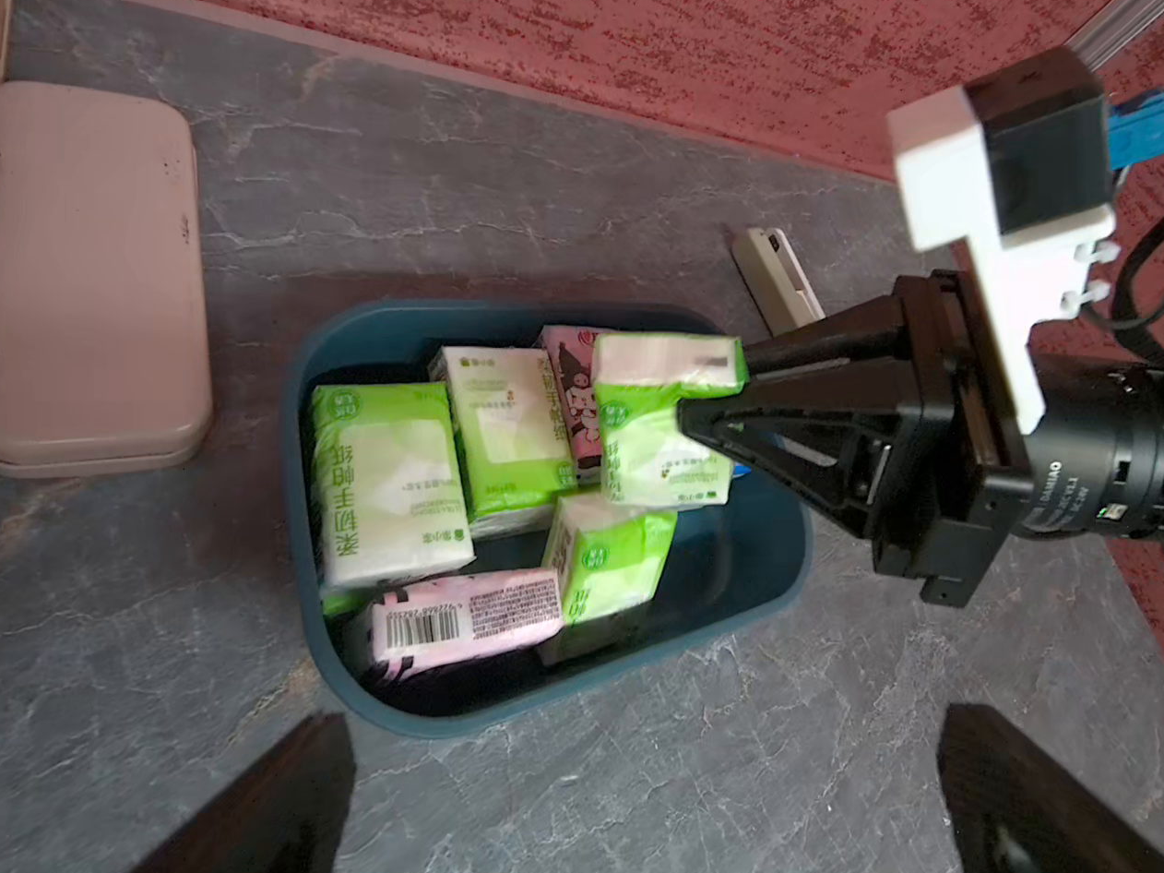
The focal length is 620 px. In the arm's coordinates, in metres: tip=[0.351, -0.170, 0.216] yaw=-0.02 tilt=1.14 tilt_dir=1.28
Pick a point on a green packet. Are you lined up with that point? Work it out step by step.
Green packet: pixel (651, 371)
Where the gripper would land if it went straight down: (383, 799)
Error right in the image ≈ 0.037 m
Error up in the image ≈ 0.115 m
Image right, in the arm's axes = (cos(yaw), sin(yaw)) = (cos(-0.02), sin(-0.02)) = (1.000, -0.020)
Image up, in the arm's axes = (-sin(yaw), cos(yaw)) = (0.020, 1.000)
Move = error right * image right + error up * image up = 0.037 * (1.000, -0.020) + 0.115 * (0.020, 1.000) = (0.039, 0.114) m
Target = tip + move = (0.351, -0.170) + (0.039, 0.114) = (0.390, -0.056) m
Length of the move = sqrt(0.039^2 + 0.114^2) = 0.120 m
Lined up (within 0.02 m)? 0.120 >= 0.02, so no
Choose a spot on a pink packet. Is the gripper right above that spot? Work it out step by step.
Pink packet: pixel (443, 620)
Where the gripper would land if it went straight down: (383, 799)
Error right in the image ≈ -0.001 m
Error up in the image ≈ 0.050 m
Image right, in the arm's axes = (cos(yaw), sin(yaw)) = (cos(-0.02), sin(-0.02)) = (1.000, -0.020)
Image up, in the arm's axes = (-sin(yaw), cos(yaw)) = (0.020, 1.000)
Move = error right * image right + error up * image up = -0.001 * (1.000, -0.020) + 0.050 * (0.020, 1.000) = (0.000, 0.050) m
Target = tip + move = (0.351, -0.170) + (0.000, 0.050) = (0.351, -0.120) m
Length of the move = sqrt(0.000^2 + 0.050^2) = 0.050 m
Lined up (within 0.02 m)? 0.050 >= 0.02, so no
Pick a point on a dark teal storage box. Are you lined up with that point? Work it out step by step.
Dark teal storage box: pixel (738, 559)
Where the gripper would land if it went straight down: (383, 799)
Error right in the image ≈ 0.172 m
Error up in the image ≈ 0.114 m
Image right, in the arm's axes = (cos(yaw), sin(yaw)) = (cos(-0.02), sin(-0.02)) = (1.000, -0.020)
Image up, in the arm's axes = (-sin(yaw), cos(yaw)) = (0.020, 1.000)
Move = error right * image right + error up * image up = 0.172 * (1.000, -0.020) + 0.114 * (0.020, 1.000) = (0.174, 0.111) m
Target = tip + move = (0.351, -0.170) + (0.174, 0.111) = (0.525, -0.059) m
Length of the move = sqrt(0.174^2 + 0.111^2) = 0.206 m
Lined up (within 0.02 m)? 0.206 >= 0.02, so no
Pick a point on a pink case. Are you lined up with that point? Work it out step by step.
Pink case: pixel (86, 348)
Where the gripper would land if it went straight down: (383, 799)
Error right in the image ≈ -0.143 m
Error up in the image ≈ 0.130 m
Image right, in the arm's axes = (cos(yaw), sin(yaw)) = (cos(-0.02), sin(-0.02)) = (1.000, -0.020)
Image up, in the arm's axes = (-sin(yaw), cos(yaw)) = (0.020, 1.000)
Move = error right * image right + error up * image up = -0.143 * (1.000, -0.020) + 0.130 * (0.020, 1.000) = (-0.140, 0.133) m
Target = tip + move = (0.351, -0.170) + (-0.140, 0.133) = (0.211, -0.037) m
Length of the move = sqrt((-0.140)^2 + 0.133^2) = 0.193 m
Lined up (within 0.02 m)? 0.193 >= 0.02, so no
